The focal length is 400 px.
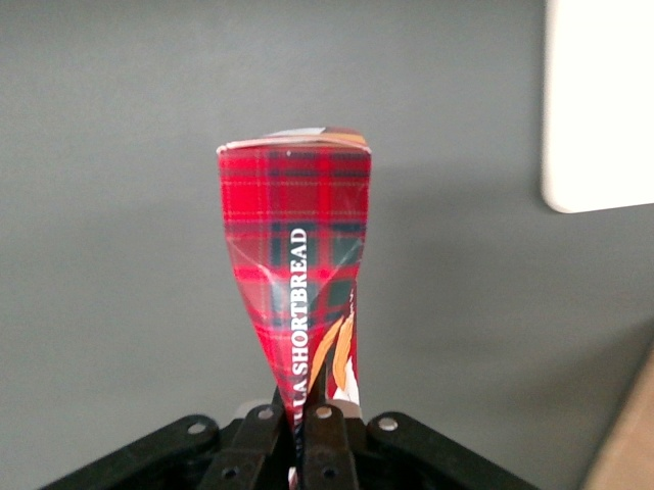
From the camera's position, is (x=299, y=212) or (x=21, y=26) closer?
(x=299, y=212)

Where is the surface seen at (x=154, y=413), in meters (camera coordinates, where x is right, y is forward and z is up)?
(-0.252, 0.567, -0.236)

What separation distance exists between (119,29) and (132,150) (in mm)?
126

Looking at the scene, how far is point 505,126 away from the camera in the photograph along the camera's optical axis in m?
0.444

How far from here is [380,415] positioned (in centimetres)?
11.1

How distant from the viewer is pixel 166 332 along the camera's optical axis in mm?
527

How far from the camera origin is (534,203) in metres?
0.470

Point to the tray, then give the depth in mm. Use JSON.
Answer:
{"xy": [603, 113], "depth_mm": 436}

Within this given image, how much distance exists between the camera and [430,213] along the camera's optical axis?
476 millimetres

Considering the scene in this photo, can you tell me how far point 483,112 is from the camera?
43.9 cm

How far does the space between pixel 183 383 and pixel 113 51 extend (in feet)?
1.381

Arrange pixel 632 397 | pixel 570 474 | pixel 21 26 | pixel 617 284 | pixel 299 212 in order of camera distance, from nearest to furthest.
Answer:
1. pixel 299 212
2. pixel 21 26
3. pixel 617 284
4. pixel 632 397
5. pixel 570 474

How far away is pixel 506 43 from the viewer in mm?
418

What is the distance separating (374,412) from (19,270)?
1.661 ft

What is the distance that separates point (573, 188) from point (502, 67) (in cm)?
16.4

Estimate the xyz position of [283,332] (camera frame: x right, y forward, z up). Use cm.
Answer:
(-1.4, 11.9, -2.5)

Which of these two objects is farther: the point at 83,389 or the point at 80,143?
the point at 83,389

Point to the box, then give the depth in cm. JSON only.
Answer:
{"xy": [298, 270], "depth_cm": 11.5}

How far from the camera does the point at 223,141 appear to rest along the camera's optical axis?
17.78 inches
